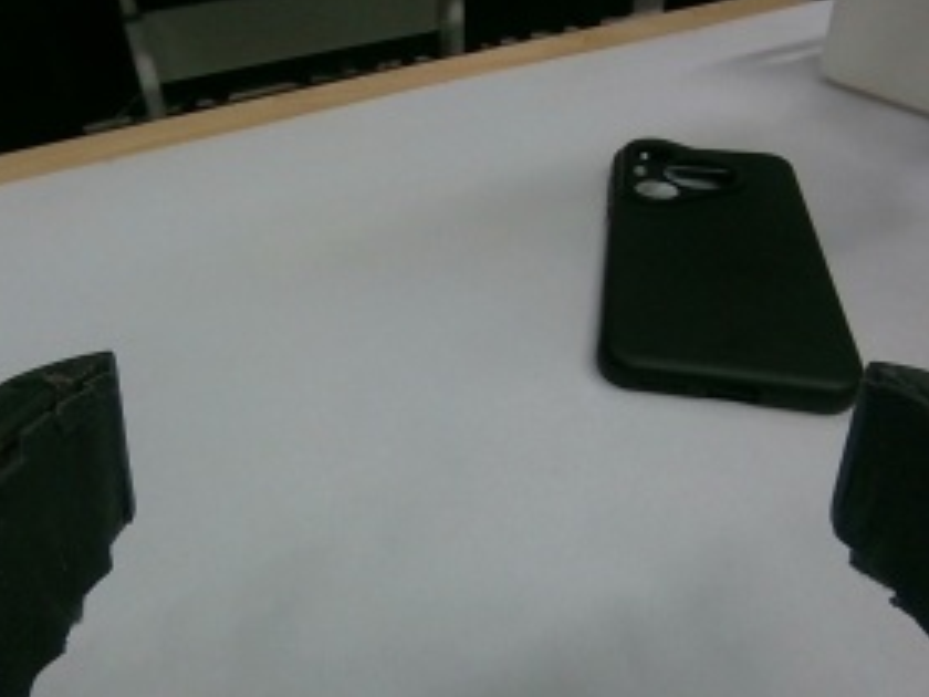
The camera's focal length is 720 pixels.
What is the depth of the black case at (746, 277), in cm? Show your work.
Actual size ≈ 7.6 cm
Edge pixels: (605, 259), (832, 288)
Apparent size = sqrt((832 - 605)^2 + (288 - 259)^2) = 229 px
Distance = focal length * actual size / apparent size = 720 * 7.6 / 229 = 23.9 cm
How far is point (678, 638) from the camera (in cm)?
16.0
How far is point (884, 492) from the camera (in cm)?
8.4
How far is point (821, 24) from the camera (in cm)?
50.0
